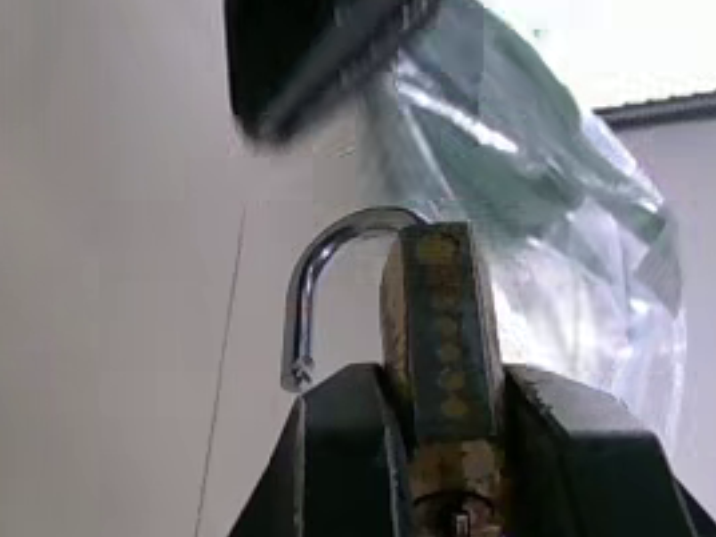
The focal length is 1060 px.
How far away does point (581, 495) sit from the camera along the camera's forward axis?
7.2cm

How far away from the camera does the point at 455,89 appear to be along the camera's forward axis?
0.530 metres

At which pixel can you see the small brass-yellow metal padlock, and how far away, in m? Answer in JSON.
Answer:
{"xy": [439, 356], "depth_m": 0.095}

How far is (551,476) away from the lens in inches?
2.97

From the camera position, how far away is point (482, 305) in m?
0.102

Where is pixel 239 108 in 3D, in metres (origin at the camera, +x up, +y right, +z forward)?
(0.019, -0.014, 0.128)

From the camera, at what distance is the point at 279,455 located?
0.080m

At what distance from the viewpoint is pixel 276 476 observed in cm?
7.7

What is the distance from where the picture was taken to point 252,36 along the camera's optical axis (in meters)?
0.125

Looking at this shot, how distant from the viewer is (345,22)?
0.120 m
